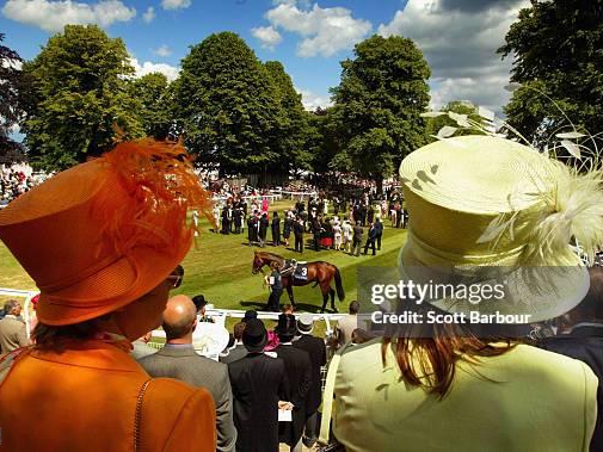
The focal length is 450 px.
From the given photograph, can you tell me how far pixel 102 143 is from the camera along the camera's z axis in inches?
1533

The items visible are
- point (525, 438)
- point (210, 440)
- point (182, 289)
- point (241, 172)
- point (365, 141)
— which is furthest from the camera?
point (241, 172)

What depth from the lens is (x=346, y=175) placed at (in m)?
53.1

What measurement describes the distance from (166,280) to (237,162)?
1740 inches

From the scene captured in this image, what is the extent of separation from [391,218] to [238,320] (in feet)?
68.8

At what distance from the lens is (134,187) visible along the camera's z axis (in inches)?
61.9

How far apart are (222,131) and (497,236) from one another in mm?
45326

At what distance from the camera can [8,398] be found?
1459mm

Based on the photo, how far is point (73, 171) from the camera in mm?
1594

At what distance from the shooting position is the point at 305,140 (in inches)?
2163

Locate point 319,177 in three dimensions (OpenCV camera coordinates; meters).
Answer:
(2.19, -6.02, 54.91)

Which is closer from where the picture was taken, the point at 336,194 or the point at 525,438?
the point at 525,438

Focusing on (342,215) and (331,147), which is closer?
(342,215)

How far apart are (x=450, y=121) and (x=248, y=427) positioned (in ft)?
11.7

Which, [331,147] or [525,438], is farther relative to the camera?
[331,147]

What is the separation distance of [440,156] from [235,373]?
135 inches

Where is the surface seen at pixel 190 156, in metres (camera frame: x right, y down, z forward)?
(-0.46, -0.29, 1.83)

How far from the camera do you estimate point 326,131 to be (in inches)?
2094

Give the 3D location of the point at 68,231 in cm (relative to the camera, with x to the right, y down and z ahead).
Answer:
(-77, 2, 146)

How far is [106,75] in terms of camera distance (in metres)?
38.8

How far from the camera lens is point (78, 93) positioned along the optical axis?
122 feet

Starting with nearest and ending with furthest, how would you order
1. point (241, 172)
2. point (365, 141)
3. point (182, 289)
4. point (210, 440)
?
point (210, 440), point (182, 289), point (365, 141), point (241, 172)

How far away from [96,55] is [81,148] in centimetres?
804
